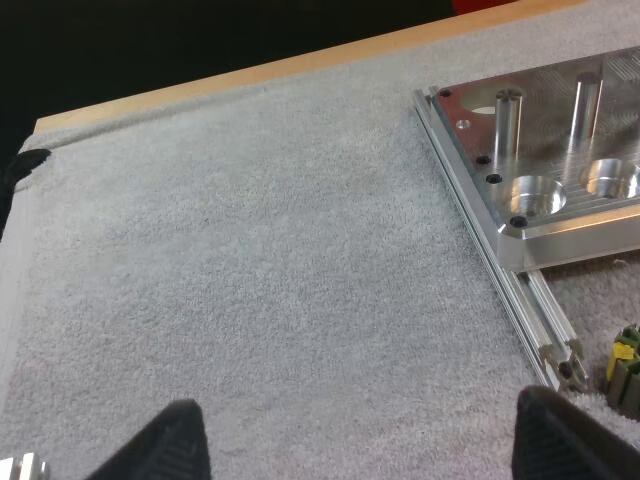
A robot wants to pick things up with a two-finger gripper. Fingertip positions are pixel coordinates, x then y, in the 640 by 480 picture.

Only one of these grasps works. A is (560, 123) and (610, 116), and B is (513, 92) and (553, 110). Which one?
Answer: A

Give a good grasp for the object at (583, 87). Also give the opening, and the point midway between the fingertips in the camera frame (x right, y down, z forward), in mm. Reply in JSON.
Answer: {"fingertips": [[556, 122], [609, 111]], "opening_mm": 38, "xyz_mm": [174, -93, 427]}

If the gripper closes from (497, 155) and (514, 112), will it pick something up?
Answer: Yes

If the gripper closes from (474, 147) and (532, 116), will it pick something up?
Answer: Yes

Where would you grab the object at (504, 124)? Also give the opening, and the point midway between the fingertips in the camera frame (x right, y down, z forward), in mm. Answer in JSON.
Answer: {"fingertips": [[478, 133], [535, 133]], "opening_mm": 38, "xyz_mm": [121, -82, 427]}

